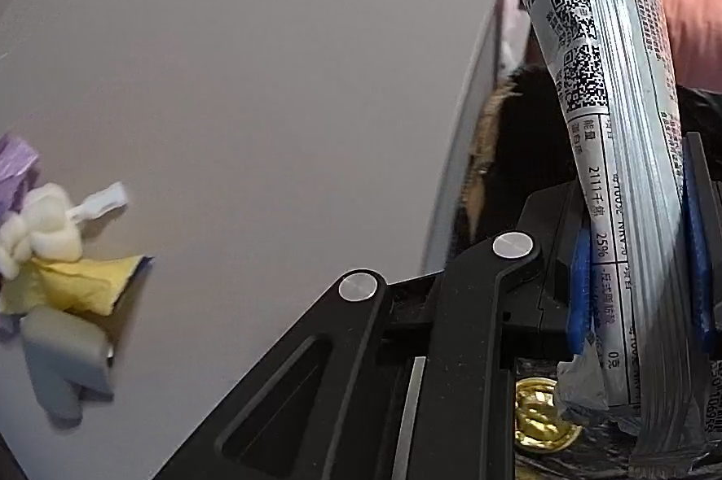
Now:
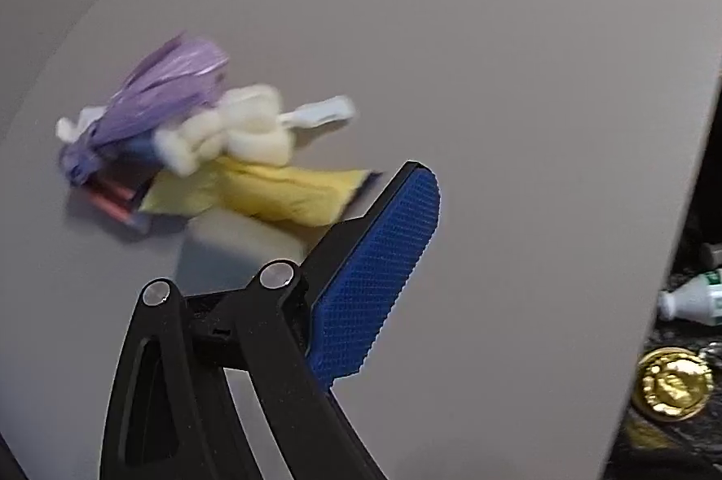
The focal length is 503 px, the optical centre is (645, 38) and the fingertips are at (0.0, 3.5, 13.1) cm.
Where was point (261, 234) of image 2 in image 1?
[74, 327]
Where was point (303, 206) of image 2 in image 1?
[92, 298]
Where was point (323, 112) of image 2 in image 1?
[103, 202]
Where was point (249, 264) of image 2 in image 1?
[66, 355]
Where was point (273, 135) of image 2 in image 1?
[63, 232]
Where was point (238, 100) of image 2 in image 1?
[33, 202]
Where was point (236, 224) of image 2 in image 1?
[53, 319]
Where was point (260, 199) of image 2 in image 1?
[66, 294]
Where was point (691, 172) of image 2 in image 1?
[433, 214]
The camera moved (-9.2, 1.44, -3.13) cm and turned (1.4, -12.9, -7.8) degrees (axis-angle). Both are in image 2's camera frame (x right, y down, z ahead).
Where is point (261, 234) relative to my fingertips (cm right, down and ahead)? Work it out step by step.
Match in image 1: (74, 327)
Lens distortion: too large to triangulate
Estimated depth ≈ 16.2 cm
Right of the camera ≈ -17.1 cm
Down from the camera ≈ 8.8 cm
Offset = (right, down, depth) − fingertips = (-17.1, 8.8, 16.2) − (0.0, 3.5, 13.1) = (-17.1, 5.3, 3.1) cm
If I closed now, would that point be between the fingertips? no
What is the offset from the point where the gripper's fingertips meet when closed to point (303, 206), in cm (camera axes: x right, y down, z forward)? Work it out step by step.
Match in image 1: (92, 298)
Lens distortion: too large to triangulate
Estimated depth ≈ 17.7 cm
Right of the camera ≈ -15.3 cm
Down from the camera ≈ 7.5 cm
Offset = (right, down, depth) − fingertips = (-15.3, 7.5, 17.7) − (0.0, 3.5, 13.1) = (-15.3, 4.0, 4.6) cm
If I closed now, would that point be between the fingertips? no
